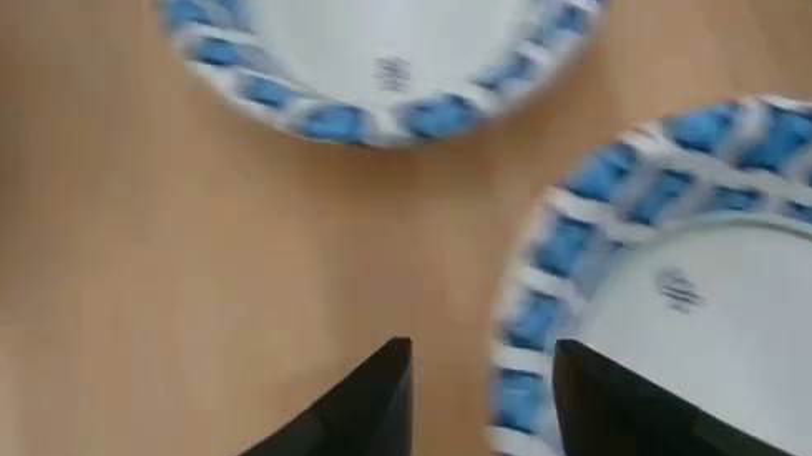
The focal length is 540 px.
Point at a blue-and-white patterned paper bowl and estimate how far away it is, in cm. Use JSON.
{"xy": [414, 78], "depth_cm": 24.0}
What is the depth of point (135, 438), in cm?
21.9
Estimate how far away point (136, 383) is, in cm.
22.3
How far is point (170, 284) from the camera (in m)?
0.230
